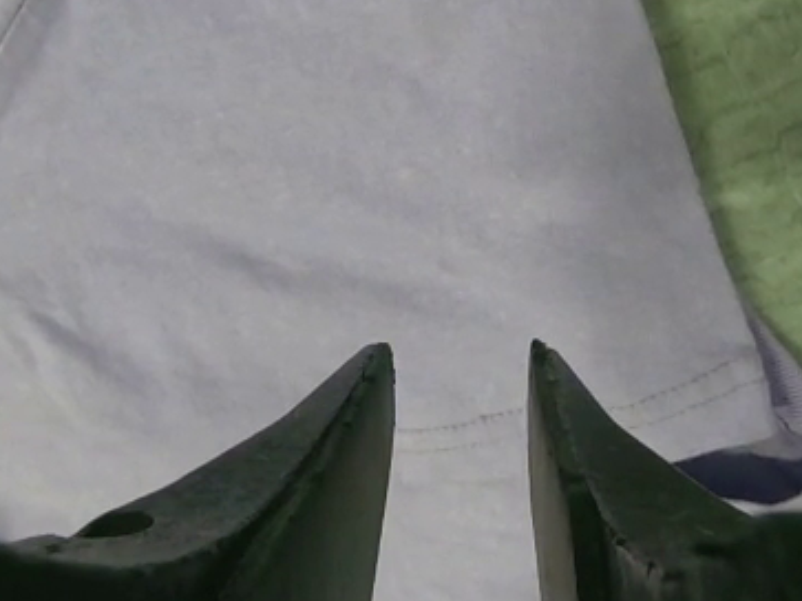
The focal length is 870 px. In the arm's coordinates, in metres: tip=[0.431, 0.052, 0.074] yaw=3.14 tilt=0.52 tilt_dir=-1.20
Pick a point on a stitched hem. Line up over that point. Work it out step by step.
Stitched hem: at (650, 403)
Spot straight below the gripper: (520, 240)
Offset right in the picture ≈ 0.032 m
Offset up in the picture ≈ -0.041 m
Picture right, in the arm's axes = (cos(yaw), sin(yaw)) = (cos(3.14), sin(3.14)) = (-1.000, 0.002)
Picture up, in the arm's axes = (-sin(yaw), cos(yaw)) = (-0.002, -1.000)
Move = offset right × picture right + offset up × picture up = 0.032 × (-1.000, 0.002) + (-0.041) × (-0.002, -1.000) = (-0.032, 0.041) m
Target = tip + move = (0.431, 0.052) + (-0.032, 0.041) = (0.399, 0.093) m
Length of the move = √((-0.032)² + 0.041²) = 0.052 m
Lined up to begin with (within 0.02 m)? 0.052 ≥ 0.02, so no
